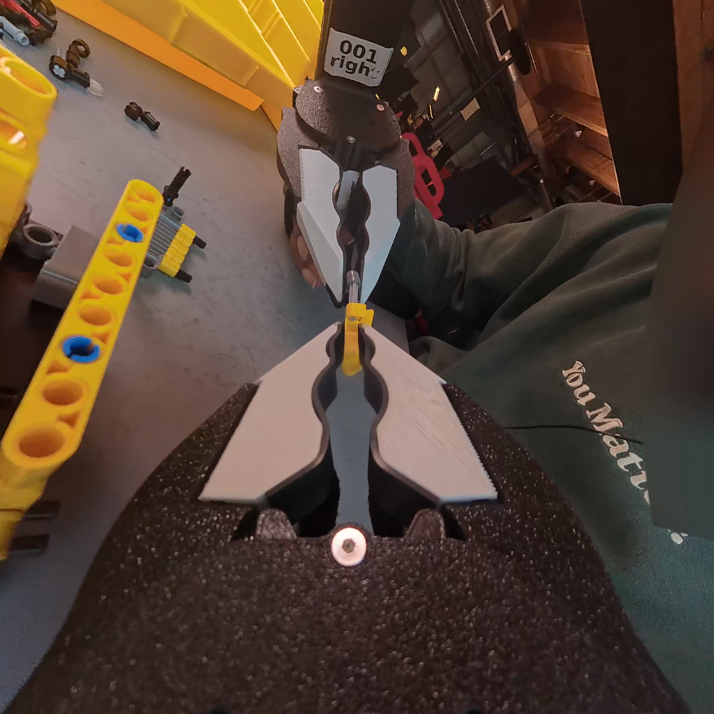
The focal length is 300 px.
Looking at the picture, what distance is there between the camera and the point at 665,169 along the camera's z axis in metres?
3.23

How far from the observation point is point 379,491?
7.5 centimetres

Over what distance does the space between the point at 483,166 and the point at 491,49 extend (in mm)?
4784

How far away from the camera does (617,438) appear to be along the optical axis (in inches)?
7.73

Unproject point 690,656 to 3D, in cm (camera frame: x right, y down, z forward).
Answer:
(15.9, 14.3, 14.3)

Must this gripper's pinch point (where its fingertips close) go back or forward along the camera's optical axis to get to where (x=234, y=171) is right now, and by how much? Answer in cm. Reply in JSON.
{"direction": "forward", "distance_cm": 9.8}

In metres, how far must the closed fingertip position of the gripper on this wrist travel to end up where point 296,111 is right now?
0.15

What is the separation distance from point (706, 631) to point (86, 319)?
0.27 m

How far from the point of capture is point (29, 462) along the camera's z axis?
1.66 inches

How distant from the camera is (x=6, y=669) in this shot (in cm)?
7.3

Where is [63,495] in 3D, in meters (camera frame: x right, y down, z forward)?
(-0.092, 0.043, 0.094)

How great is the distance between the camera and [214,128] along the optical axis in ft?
0.84

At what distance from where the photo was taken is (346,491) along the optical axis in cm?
18.7

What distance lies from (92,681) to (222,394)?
120 millimetres

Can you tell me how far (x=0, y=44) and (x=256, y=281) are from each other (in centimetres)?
15.0

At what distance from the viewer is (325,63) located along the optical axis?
0.20m

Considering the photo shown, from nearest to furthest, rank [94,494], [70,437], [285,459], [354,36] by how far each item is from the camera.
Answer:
1. [70,437]
2. [285,459]
3. [94,494]
4. [354,36]

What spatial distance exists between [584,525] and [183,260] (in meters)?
0.28

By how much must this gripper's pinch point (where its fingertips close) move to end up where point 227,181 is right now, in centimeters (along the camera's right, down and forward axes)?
(-10.2, -12.4, 8.5)

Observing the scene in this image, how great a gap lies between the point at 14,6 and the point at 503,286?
43.5 cm

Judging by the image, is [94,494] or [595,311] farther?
[595,311]

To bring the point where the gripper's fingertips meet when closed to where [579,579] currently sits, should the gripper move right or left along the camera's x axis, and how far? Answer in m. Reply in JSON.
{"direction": "right", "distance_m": 0.038}

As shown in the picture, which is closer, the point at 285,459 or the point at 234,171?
the point at 285,459

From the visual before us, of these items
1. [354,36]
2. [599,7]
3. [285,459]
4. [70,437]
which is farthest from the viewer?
[599,7]

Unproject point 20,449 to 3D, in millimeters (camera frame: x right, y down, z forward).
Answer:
(-49, 13, 43)

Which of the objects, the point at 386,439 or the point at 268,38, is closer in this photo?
the point at 386,439

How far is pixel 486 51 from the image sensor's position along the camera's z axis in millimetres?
4298
